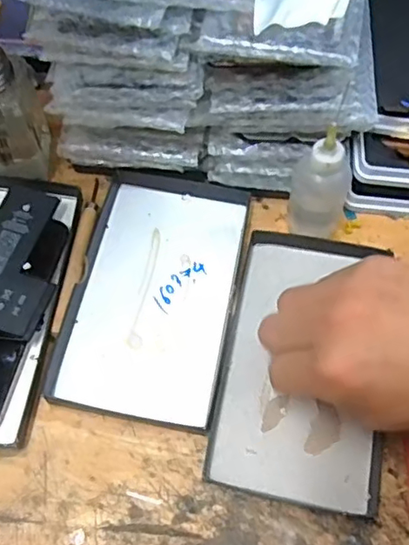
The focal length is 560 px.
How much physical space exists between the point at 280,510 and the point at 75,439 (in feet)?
0.420

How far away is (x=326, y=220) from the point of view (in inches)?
15.14

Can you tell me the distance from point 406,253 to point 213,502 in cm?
21.8

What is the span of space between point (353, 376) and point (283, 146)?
0.182m

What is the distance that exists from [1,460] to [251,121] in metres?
0.261

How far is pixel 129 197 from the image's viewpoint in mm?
419

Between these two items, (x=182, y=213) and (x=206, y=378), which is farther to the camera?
(x=182, y=213)

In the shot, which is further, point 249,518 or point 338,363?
point 249,518

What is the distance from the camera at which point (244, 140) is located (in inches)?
15.29

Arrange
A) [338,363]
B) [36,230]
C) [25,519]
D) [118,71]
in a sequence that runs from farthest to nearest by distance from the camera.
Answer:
[36,230]
[118,71]
[25,519]
[338,363]

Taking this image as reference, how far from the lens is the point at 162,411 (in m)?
0.338

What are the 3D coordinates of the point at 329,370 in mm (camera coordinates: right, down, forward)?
(59, 47, 269)

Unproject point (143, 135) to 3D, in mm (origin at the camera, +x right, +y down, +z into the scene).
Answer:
(-43, -96, 398)

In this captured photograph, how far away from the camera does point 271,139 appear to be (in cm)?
38.7

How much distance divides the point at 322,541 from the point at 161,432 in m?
0.110

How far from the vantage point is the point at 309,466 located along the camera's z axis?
331 mm

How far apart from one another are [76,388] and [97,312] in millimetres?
55

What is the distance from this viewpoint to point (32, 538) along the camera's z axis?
12.14 inches

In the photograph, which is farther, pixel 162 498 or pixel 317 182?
pixel 317 182

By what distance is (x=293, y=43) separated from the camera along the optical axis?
12.52 inches

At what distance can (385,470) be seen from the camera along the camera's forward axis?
1.096 ft

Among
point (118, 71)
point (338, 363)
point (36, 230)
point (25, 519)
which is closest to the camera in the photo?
point (338, 363)

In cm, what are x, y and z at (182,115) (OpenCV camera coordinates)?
(-1.4, -10.0, 36.5)
